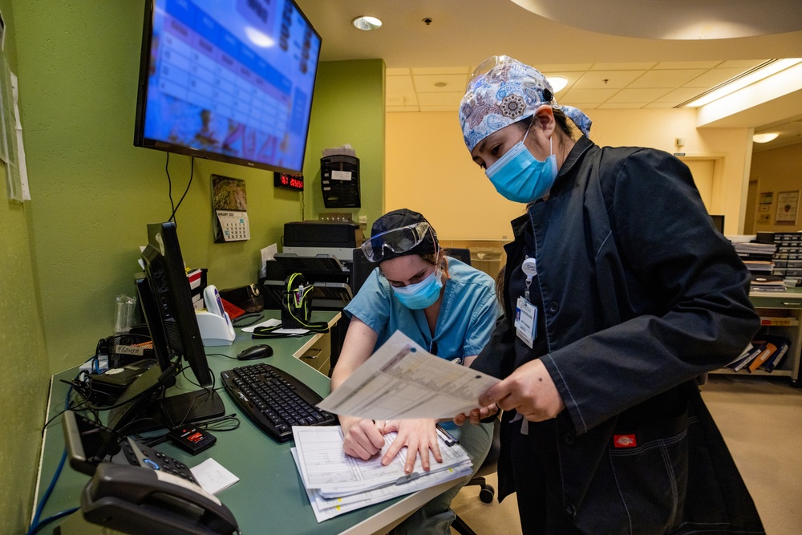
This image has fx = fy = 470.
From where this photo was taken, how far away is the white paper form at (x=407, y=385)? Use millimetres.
643 millimetres

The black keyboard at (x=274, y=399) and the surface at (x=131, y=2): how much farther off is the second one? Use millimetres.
417 millimetres

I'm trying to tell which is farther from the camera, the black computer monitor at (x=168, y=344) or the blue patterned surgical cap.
the black computer monitor

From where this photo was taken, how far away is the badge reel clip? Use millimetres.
811 millimetres

